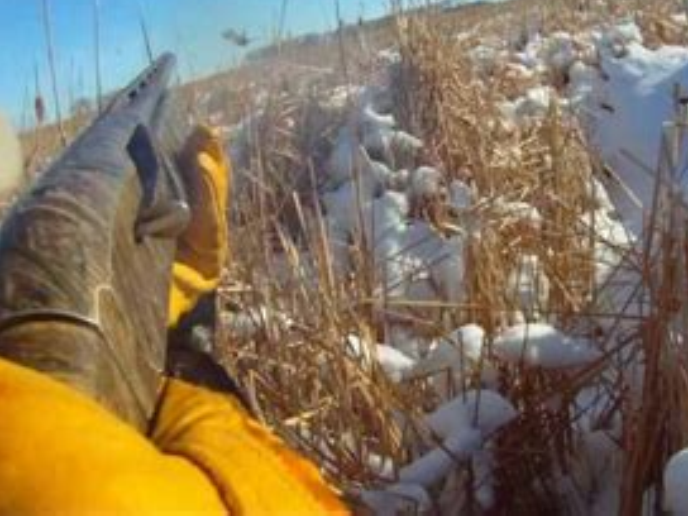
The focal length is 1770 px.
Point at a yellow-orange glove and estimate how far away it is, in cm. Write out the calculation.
Location: (203, 223)
Edge pixels: (173, 322), (211, 130)
Size in pixels = sqrt((211 - 173)^2 + (322 - 130)^2) = 196 px
True size ≈ 13.0 cm
Distance from the camera = focal length * true size / size in pixels = 1770 * 13.0 / 196 = 117.4 cm
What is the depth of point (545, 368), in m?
1.215
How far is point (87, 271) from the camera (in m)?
0.922
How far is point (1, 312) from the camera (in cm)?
91.1
